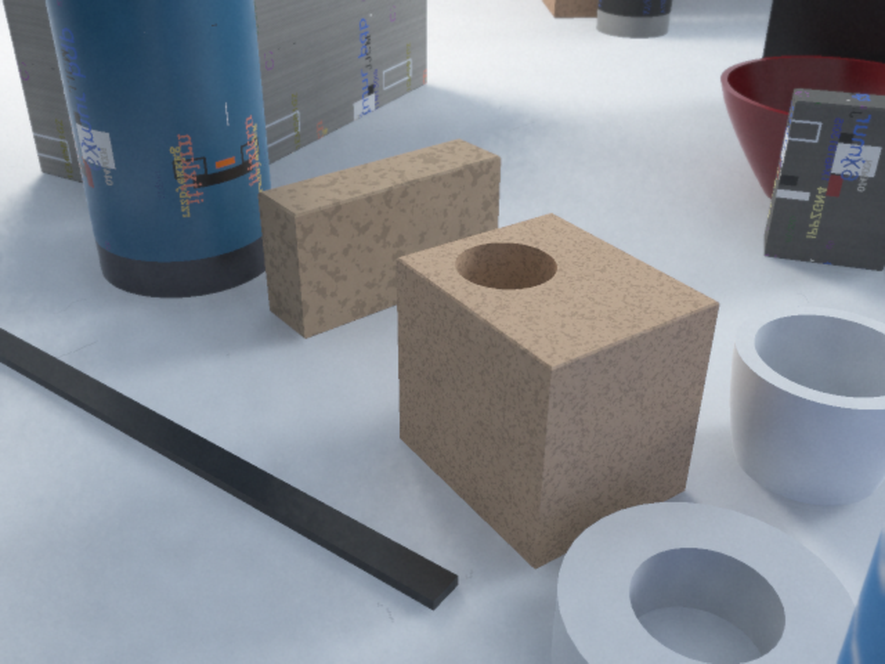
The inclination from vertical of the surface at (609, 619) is 90°.
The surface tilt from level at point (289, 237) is 90°.
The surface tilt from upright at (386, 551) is 90°.
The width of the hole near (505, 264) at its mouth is 2.6 centimeters.
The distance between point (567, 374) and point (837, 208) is 20.7 centimeters.
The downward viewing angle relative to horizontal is 31°.
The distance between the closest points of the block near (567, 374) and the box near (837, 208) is 13.3 centimeters.
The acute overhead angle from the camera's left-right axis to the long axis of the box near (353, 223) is 38°.
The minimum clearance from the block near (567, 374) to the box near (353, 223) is 6.4 centimeters.
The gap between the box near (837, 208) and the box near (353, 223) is 10.9 centimeters.
